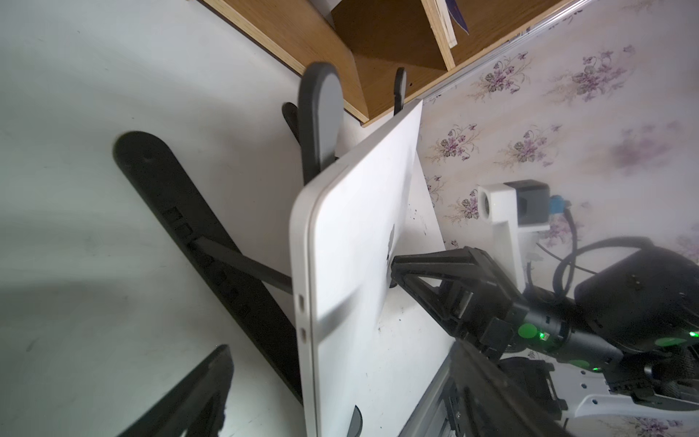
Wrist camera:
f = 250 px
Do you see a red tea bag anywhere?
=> Nope
At which pixel can you see a black folding stand, and how far away, in centimetres?
=> (181,235), 15.0 cm
